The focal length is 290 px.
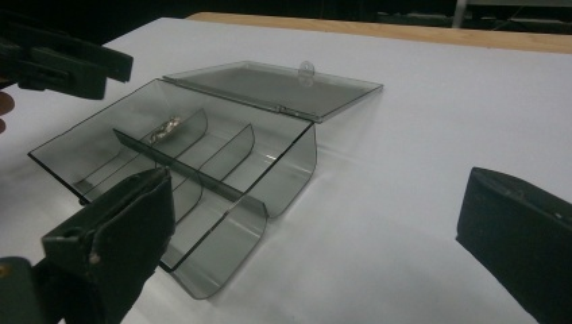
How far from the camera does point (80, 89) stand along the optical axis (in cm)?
20.8

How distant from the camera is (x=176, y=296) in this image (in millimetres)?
168

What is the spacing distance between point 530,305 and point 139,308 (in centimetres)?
17.8

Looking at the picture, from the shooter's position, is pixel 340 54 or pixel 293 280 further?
pixel 340 54

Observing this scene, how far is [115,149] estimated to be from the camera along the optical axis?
0.271 metres

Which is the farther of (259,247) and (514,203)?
(259,247)

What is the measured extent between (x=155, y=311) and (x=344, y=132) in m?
0.185

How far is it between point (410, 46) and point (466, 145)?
0.177m

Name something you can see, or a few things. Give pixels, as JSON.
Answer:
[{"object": "smoky clear compartment box", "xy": [223, 203]}]

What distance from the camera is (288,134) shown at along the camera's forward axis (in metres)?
0.223

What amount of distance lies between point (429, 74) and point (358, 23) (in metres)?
0.232

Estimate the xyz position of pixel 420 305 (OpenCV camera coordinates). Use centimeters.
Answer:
(6.7, 7.2, 14.5)

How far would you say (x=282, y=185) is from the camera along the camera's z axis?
19.3 centimetres

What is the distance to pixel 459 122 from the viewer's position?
9.37 inches

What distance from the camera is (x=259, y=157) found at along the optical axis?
0.243m

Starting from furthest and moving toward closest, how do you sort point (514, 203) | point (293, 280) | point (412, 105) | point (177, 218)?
point (412, 105) → point (177, 218) → point (293, 280) → point (514, 203)

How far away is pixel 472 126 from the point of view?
232mm

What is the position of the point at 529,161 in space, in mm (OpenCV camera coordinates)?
(167, 0, 199)
